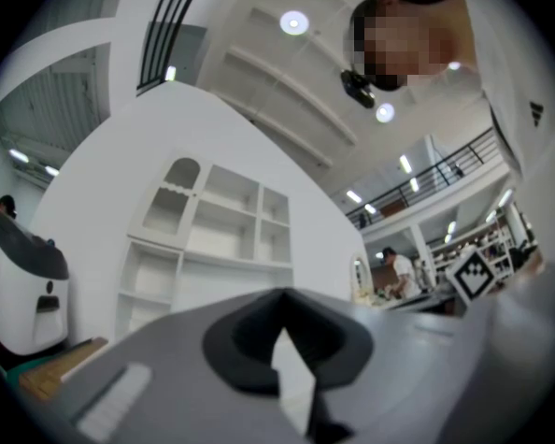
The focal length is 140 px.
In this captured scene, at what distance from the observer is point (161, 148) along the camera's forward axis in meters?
0.888

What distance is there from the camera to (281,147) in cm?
514.0

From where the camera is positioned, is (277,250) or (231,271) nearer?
(231,271)

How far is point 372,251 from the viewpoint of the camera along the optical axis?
5.130 meters

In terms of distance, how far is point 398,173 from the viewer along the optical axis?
194.77 inches

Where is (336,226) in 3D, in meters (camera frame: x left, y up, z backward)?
(-0.891, -0.073, -2.009)

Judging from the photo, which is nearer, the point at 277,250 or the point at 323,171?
the point at 277,250

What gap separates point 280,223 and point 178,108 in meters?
1.743

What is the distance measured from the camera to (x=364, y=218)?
501.3cm

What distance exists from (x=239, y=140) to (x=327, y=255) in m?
1.727

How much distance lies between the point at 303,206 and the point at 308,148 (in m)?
4.446

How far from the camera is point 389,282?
5995 millimetres

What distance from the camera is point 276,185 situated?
1537mm

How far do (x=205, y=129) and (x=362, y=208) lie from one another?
19.986 feet

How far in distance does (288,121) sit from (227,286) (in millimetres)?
5370

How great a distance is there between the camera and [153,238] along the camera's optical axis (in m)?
0.529

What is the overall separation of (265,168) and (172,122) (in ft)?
3.680

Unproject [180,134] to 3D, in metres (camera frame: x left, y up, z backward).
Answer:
(0.922, 0.827, -1.047)

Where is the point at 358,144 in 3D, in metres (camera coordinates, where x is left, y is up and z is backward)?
(-3.211, 3.093, -4.672)

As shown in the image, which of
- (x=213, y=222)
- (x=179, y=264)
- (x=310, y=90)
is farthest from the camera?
(x=310, y=90)

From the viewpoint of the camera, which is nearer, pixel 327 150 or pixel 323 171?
pixel 327 150

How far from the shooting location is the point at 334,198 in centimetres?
674.1

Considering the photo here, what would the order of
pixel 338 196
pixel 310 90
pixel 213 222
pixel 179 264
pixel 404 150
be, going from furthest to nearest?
pixel 338 196
pixel 404 150
pixel 310 90
pixel 213 222
pixel 179 264
